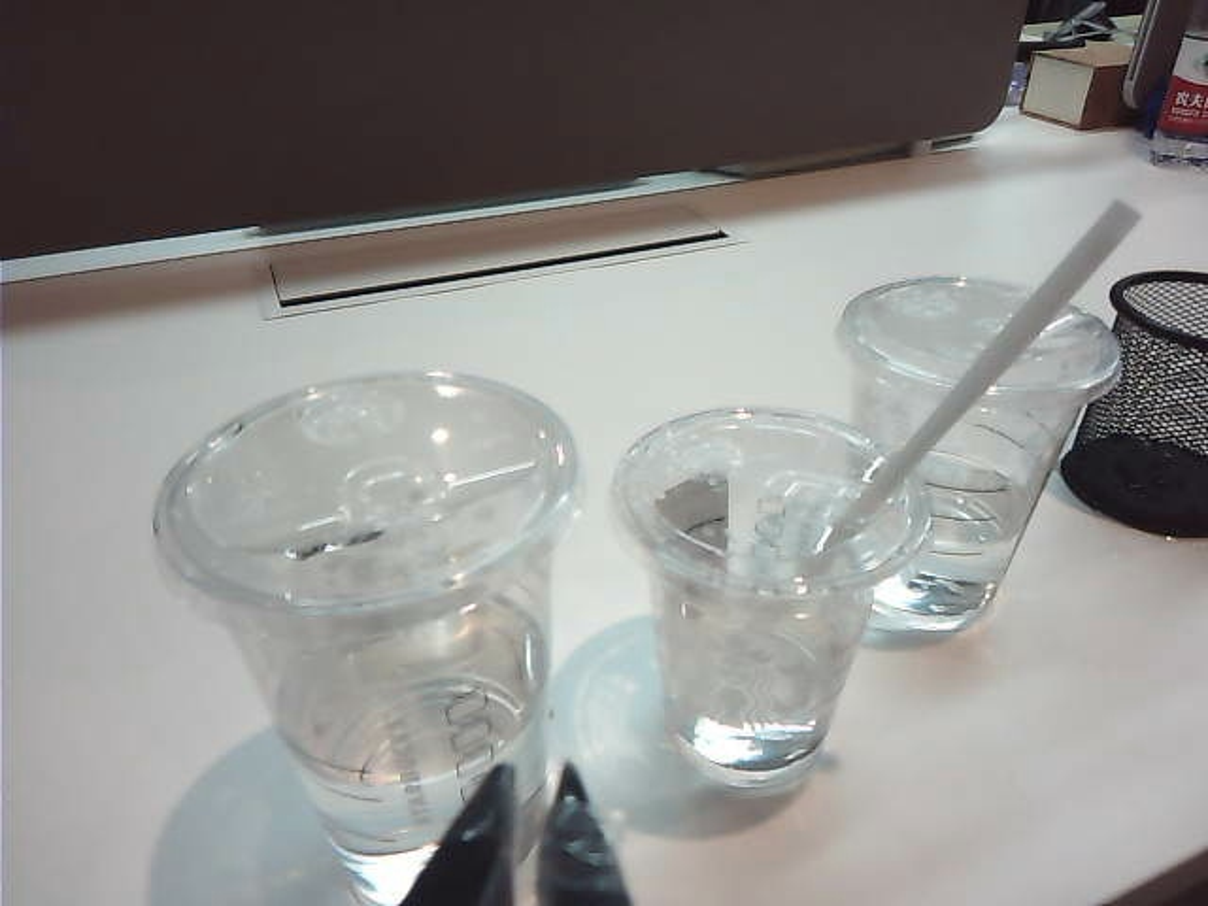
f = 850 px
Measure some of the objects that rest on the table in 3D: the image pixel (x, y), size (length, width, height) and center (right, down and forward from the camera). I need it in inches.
- clear plastic cup: [727, 514]; [3.3, 2.8, 4.3]; [1.8, 2.2, 11.3] in

